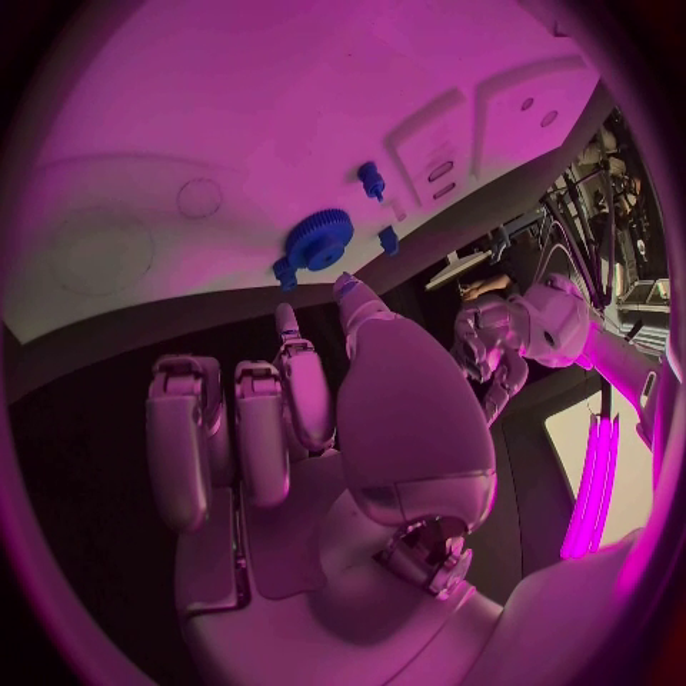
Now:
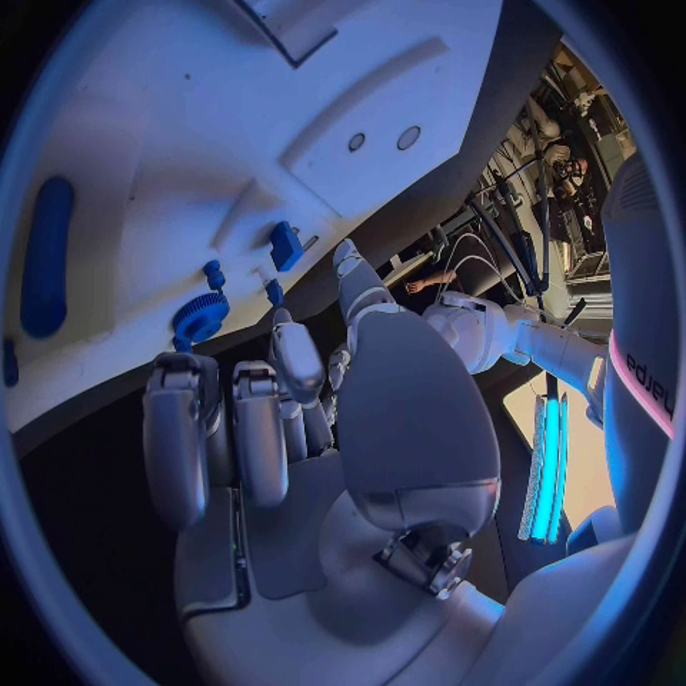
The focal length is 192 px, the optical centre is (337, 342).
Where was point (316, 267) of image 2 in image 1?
[420, 229]
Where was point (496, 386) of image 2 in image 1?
[539, 406]
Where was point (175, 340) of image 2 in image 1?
[278, 265]
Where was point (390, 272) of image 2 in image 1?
[445, 267]
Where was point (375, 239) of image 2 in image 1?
[470, 215]
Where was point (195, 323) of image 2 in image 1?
[315, 243]
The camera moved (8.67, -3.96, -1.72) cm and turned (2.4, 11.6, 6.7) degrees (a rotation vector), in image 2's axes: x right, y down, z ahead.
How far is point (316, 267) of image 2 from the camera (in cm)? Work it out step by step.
In image 1: (420, 229)
Lens distortion: too large to triangulate
Depth by eye ≈ 29.3 cm
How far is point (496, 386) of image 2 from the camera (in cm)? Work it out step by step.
In image 1: (539, 406)
Lens distortion: too large to triangulate
Depth by eye ≈ 200.4 cm
